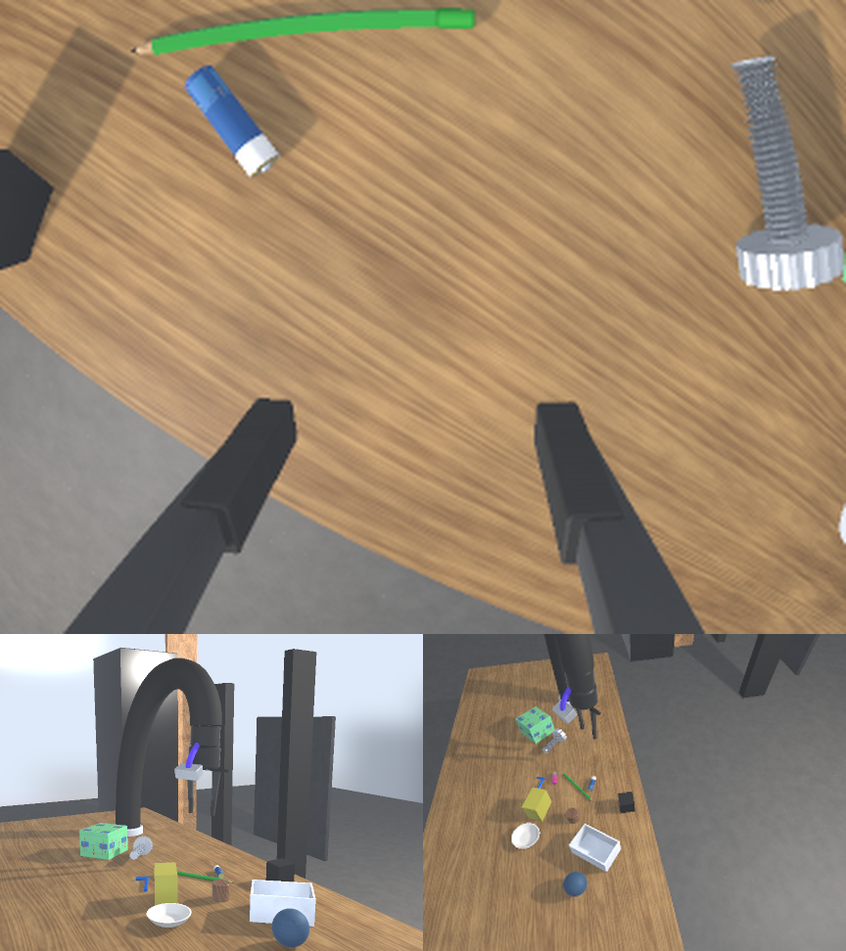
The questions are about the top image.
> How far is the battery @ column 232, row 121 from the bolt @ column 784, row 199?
8.6 inches
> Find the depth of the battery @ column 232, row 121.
7.3 inches
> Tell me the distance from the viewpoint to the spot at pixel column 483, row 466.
9.5 inches
